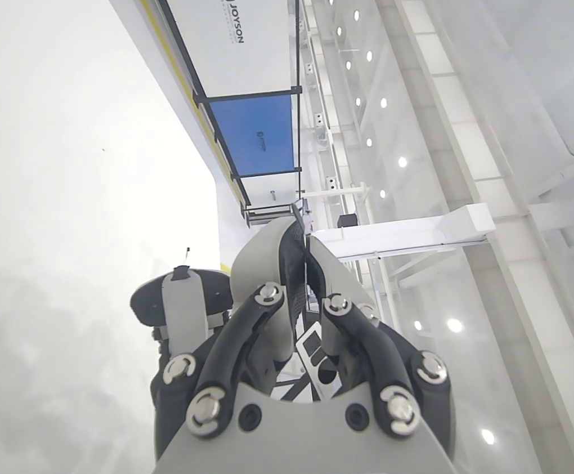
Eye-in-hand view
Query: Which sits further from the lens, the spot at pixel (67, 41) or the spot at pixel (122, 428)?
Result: The spot at pixel (122, 428), I'd say.
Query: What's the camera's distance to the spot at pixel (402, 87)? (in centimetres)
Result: Around 387.0 centimetres.
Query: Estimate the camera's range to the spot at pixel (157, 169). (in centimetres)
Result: The depth is 41.4 centimetres.
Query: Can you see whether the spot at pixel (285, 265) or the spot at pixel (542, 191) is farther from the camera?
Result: The farther one is the spot at pixel (542, 191).
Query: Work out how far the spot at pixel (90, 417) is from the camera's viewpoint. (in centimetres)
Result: 25.5 centimetres, roughly.
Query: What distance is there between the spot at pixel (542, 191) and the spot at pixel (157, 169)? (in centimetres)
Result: It comes to 358.6 centimetres.
